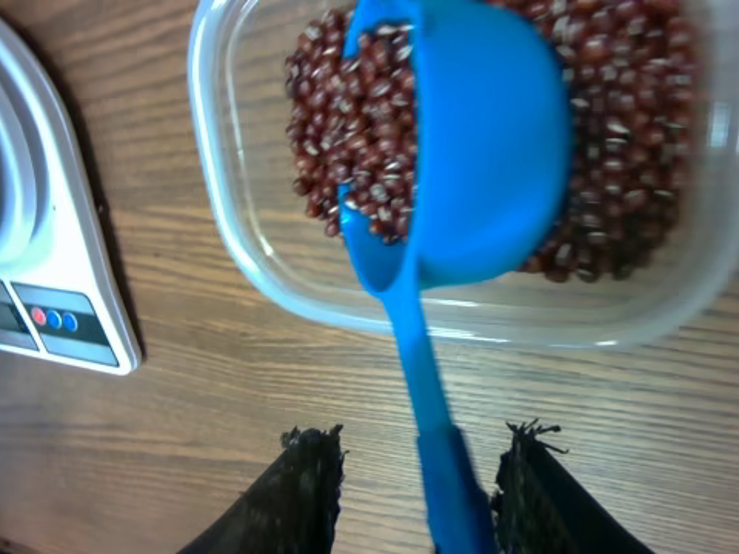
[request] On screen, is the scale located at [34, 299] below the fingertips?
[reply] No.
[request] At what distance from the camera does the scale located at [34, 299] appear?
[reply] 308 mm.
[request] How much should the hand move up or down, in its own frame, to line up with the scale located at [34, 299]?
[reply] Down: 70 mm.
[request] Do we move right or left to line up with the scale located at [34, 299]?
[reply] Left.
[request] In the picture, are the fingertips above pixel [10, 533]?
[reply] Yes.
